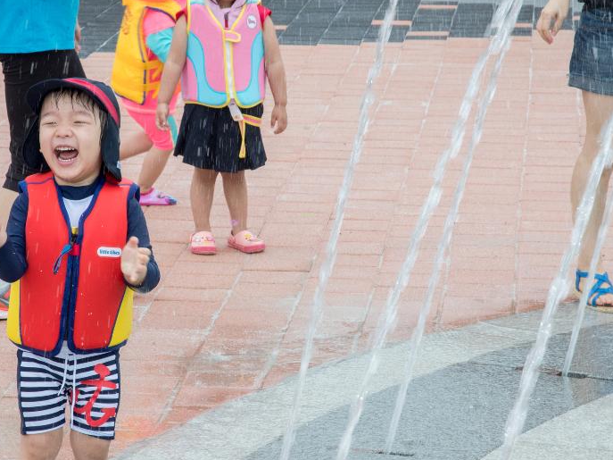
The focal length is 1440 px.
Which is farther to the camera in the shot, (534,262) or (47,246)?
(534,262)

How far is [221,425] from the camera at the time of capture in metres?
4.36

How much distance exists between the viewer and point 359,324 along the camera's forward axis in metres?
5.40

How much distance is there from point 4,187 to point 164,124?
3.96 ft

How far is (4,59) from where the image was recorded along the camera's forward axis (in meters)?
5.06

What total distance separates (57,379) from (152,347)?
68.5 inches

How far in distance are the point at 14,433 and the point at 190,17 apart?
234 cm

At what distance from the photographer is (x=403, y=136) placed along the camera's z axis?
27.6ft

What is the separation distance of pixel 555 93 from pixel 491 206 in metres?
2.85

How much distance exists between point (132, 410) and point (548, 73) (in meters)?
6.36

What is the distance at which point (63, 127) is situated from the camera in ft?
10.8

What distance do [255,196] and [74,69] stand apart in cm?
221

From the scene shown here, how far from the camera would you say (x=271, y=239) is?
647 cm

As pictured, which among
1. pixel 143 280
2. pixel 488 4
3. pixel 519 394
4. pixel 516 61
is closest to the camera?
pixel 143 280

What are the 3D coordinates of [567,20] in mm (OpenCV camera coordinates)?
(2160, -1726, 12045)

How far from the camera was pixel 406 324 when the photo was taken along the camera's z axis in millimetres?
5408

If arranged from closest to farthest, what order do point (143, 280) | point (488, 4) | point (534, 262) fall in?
1. point (143, 280)
2. point (534, 262)
3. point (488, 4)

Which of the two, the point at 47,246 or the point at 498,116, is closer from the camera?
the point at 47,246

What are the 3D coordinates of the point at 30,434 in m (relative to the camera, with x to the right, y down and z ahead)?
(-0.65, 0.48, 3.36)

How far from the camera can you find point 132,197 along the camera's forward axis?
11.2ft

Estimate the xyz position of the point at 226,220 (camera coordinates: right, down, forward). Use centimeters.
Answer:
(-38, -5, 684)

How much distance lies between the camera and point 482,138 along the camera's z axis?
8.43 meters

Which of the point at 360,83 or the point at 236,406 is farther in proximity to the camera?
the point at 360,83
